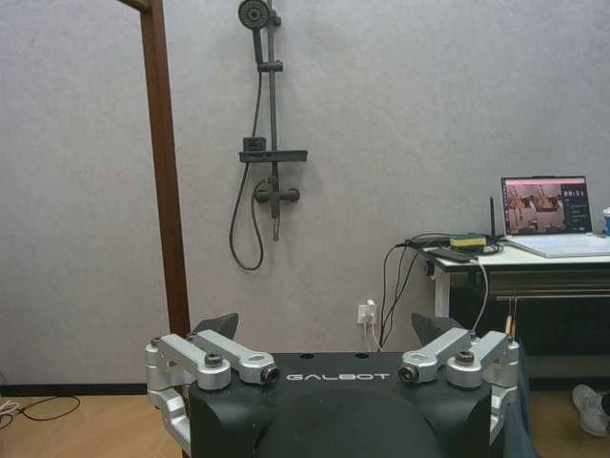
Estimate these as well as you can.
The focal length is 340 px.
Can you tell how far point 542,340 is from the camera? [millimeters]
Approximately 1217 mm.

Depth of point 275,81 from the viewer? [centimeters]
Approximately 130 cm.

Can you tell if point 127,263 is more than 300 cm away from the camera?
No.

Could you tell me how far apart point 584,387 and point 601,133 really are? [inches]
Approximately 39 in.

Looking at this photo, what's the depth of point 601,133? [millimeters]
Approximately 1287 mm.

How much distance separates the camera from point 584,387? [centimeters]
Approximately 130 cm.

